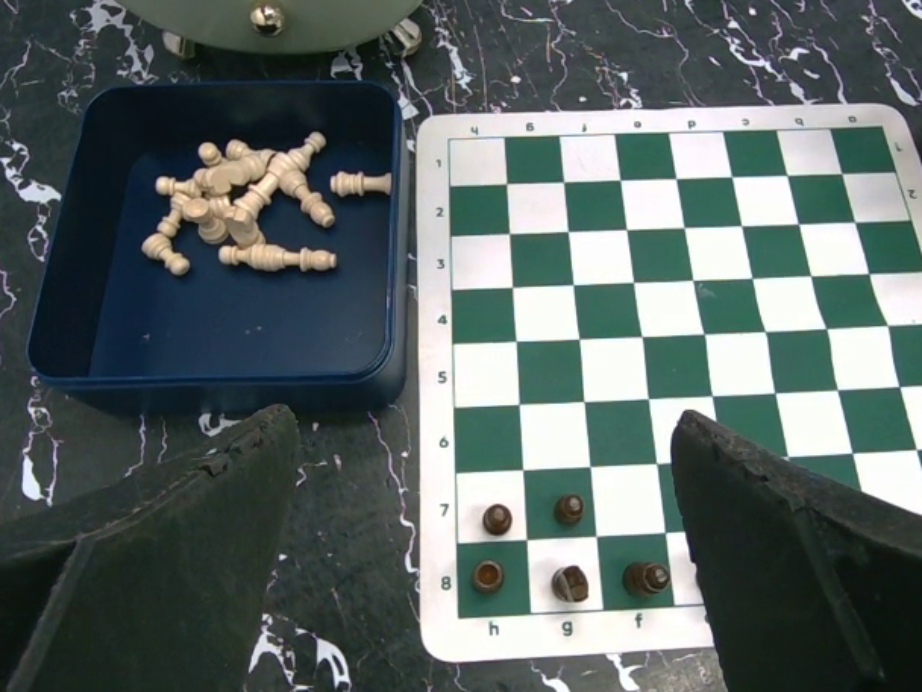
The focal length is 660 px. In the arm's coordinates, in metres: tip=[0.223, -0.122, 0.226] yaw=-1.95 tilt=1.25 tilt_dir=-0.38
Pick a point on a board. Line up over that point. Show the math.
Board: at (686, 258)
Spot straight below the gripper: (479, 526)
Offset right in the picture ≈ 0.125 m
Offset up in the picture ≈ 0.161 m
Picture right, in the arm's axes = (cos(yaw), sin(yaw)) = (cos(-1.95), sin(-1.95)) = (-0.370, -0.929)
Picture up, in the arm's axes = (-sin(yaw), cos(yaw)) = (0.929, -0.370)
Move = offset right × picture right + offset up × picture up = 0.125 × (-0.370, -0.929) + 0.161 × (0.929, -0.370) = (0.103, -0.176) m
Goal = tip + move = (0.223, -0.122) + (0.103, -0.176) = (0.326, -0.298) m
Distance to move = √(0.103² + (-0.176)²) = 0.204 m
Lined up to begin with (within 0.02 m)? 0.204 ≥ 0.02, so no
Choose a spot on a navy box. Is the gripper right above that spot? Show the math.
Navy box: at (225, 339)
Spot straight below the gripper: (479, 526)
Offset right in the picture ≈ -0.150 m
Offset up in the picture ≈ 0.106 m
Picture right, in the arm's axes = (cos(yaw), sin(yaw)) = (cos(-1.95), sin(-1.95)) = (-0.370, -0.929)
Picture up, in the arm's axes = (-sin(yaw), cos(yaw)) = (0.929, -0.370)
Move = offset right × picture right + offset up × picture up = -0.150 × (-0.370, -0.929) + 0.106 × (0.929, -0.370) = (0.154, 0.100) m
Goal = tip + move = (0.223, -0.122) + (0.154, 0.100) = (0.377, -0.022) m
Distance to move = √(0.154² + 0.100²) = 0.184 m
Lined up (within 0.02 m)? 0.184 ≥ 0.02, so no
